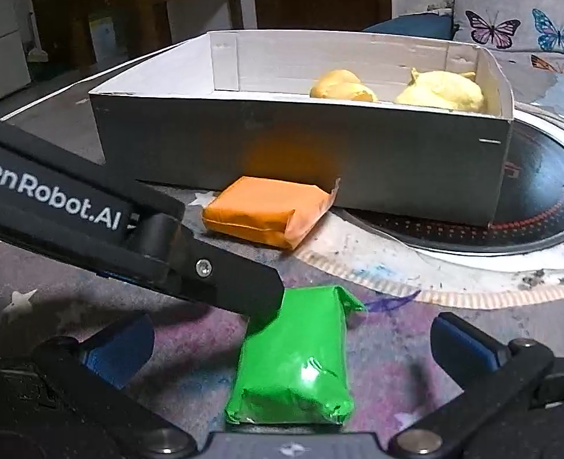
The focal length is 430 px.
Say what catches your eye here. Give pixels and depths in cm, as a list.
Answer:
- orange packet (264, 212): 23.0 cm
- box (292, 146): 25.0 cm
- green packet (292, 366): 13.4 cm

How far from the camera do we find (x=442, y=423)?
0.061m

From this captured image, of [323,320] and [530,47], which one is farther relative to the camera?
[530,47]

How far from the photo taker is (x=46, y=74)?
3698mm

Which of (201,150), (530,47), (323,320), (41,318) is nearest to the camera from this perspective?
(323,320)

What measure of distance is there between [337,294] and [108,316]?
11.7 centimetres

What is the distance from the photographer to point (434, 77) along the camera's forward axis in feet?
0.967

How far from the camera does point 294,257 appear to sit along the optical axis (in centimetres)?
23.2

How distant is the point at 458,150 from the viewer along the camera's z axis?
21.7cm

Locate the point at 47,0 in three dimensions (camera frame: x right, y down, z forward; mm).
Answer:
(-2426, -2297, 3486)

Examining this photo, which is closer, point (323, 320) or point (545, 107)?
point (323, 320)

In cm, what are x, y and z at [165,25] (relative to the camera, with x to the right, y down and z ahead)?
(-85.3, -146.2, 279.2)

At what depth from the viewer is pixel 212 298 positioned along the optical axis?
5.34 inches

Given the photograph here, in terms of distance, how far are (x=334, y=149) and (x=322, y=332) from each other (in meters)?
0.124

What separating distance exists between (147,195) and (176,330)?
0.387ft

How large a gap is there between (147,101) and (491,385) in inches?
10.08

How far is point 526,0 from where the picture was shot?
125.3 centimetres

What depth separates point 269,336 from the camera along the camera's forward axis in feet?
0.497
